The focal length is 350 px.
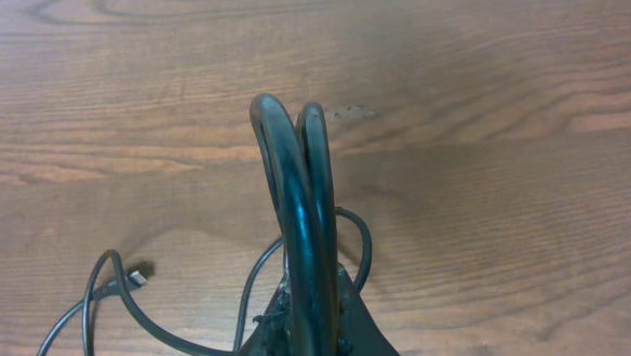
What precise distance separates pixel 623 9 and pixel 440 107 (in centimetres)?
24.2

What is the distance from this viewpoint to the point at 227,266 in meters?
0.33

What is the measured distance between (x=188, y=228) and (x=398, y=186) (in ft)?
0.69

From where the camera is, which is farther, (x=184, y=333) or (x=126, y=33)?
(x=126, y=33)

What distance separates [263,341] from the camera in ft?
0.20

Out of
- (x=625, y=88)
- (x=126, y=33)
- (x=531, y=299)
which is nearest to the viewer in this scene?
(x=531, y=299)

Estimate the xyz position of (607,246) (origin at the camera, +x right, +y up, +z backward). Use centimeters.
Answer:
(25.9, -6.0, -31.3)

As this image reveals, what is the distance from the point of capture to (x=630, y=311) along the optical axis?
0.29 metres

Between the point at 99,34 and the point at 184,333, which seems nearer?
the point at 184,333

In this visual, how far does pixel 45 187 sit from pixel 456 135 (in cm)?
43.9

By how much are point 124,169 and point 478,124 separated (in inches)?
14.74

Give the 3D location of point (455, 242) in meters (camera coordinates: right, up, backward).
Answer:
(0.128, -0.059, -0.323)

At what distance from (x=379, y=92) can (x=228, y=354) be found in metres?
0.30

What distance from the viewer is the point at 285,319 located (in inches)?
2.68

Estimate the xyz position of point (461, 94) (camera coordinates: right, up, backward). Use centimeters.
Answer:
(15.5, 8.8, -37.1)

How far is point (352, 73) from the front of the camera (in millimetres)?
390

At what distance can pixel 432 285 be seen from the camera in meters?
0.31

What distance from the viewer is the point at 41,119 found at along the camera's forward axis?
40.3cm

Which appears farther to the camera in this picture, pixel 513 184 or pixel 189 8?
pixel 189 8

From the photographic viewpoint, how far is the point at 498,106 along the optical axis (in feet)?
1.19

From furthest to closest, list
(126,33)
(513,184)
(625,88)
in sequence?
(126,33) → (625,88) → (513,184)

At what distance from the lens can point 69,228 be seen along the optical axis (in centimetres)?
35.5

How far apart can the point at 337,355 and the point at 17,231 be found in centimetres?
43.1
